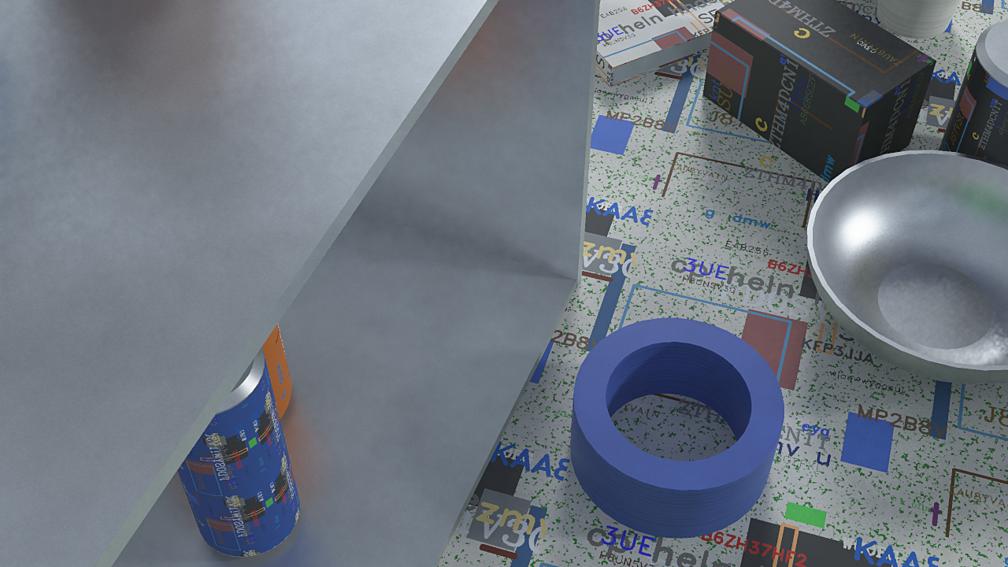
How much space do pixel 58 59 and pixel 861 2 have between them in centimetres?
67.8

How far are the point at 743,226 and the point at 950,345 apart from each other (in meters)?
0.147

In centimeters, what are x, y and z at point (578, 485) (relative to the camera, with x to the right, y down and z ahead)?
(4.0, 10.9, 68.5)

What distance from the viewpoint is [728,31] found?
83.3 centimetres

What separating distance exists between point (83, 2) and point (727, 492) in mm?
378

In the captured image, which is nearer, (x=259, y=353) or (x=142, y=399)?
(x=142, y=399)

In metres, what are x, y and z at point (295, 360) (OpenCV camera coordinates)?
(-0.120, 0.044, 0.730)

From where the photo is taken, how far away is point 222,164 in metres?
0.412

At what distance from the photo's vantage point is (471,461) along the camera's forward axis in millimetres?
685

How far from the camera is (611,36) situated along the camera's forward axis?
90.4cm

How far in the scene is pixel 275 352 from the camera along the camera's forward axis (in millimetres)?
665

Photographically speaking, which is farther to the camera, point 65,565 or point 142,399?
point 142,399

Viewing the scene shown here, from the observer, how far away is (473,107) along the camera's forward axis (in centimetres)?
69.7

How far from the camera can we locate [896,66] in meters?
0.795

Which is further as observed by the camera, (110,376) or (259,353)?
(259,353)

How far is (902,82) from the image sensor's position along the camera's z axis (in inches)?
30.93

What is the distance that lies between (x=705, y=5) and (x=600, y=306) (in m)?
0.284
